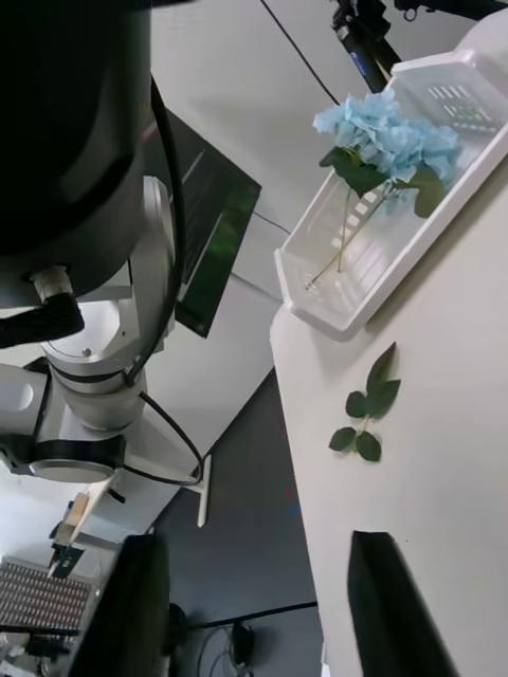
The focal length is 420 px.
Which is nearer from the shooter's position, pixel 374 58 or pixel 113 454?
pixel 113 454

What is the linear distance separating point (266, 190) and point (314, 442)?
1.90m

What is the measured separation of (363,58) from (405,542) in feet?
3.35

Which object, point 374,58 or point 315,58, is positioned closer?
point 374,58

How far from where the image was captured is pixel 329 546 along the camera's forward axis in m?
0.47

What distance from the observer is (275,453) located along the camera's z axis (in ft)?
7.84

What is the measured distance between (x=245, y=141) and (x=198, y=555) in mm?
2507

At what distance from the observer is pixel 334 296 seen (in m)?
0.69

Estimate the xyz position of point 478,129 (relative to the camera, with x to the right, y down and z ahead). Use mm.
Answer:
(315, -288, 563)

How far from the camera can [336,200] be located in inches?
29.64

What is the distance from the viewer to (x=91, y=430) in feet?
1.27

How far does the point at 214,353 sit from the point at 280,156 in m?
1.29

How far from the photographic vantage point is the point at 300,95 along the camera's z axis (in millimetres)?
2011

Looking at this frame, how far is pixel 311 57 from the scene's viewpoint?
193.0cm

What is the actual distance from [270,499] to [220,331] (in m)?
1.07

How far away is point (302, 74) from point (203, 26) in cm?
49.2

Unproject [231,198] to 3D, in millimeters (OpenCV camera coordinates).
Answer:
(-83, -676, 1980)

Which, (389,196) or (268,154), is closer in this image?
(389,196)

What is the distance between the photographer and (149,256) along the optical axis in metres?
0.23

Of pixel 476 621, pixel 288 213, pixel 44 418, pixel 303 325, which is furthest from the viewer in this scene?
pixel 288 213

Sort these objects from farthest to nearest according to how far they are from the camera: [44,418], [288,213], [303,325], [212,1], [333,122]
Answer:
[288,213]
[212,1]
[303,325]
[333,122]
[44,418]

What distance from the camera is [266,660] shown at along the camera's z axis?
5.475 ft

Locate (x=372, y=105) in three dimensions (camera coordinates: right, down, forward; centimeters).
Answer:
(16.7, -31.7, 55.7)
